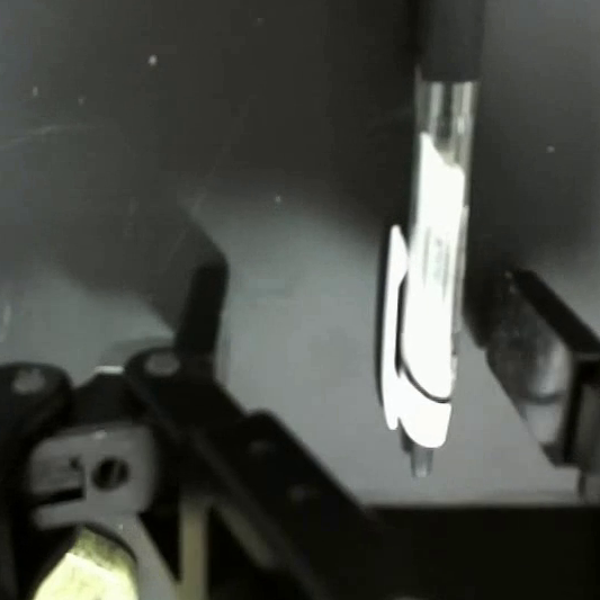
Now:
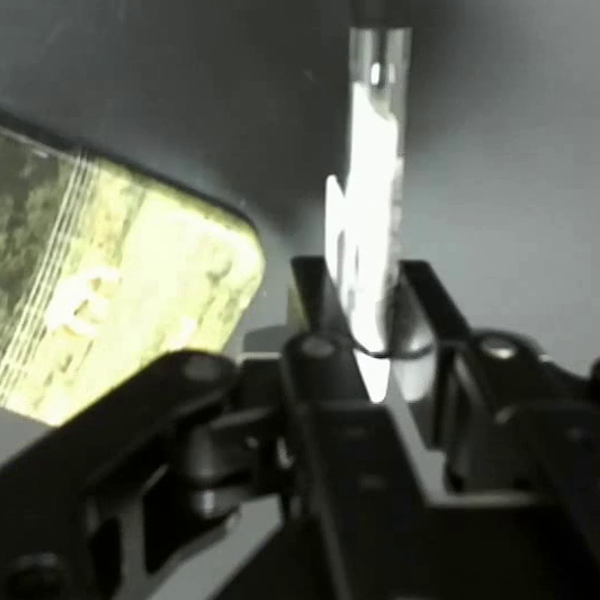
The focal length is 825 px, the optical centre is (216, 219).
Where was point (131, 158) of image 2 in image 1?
hidden
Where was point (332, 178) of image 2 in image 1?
hidden
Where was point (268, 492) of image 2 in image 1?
on the gripper
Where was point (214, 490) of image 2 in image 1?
on the gripper
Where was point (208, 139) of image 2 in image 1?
hidden
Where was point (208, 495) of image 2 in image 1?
on the gripper
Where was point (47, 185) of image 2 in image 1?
out of view
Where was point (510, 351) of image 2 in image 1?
on the gripper
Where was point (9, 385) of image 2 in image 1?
out of view
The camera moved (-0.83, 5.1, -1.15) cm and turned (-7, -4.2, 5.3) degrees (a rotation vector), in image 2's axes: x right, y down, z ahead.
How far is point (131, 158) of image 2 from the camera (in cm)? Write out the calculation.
Match in image 1: hidden, so can't triangulate
Estimated depth ≈ 19.8 cm
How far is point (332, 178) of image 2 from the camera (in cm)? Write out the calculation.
Match in image 1: hidden, so can't triangulate
Estimated depth ≈ 19.9 cm
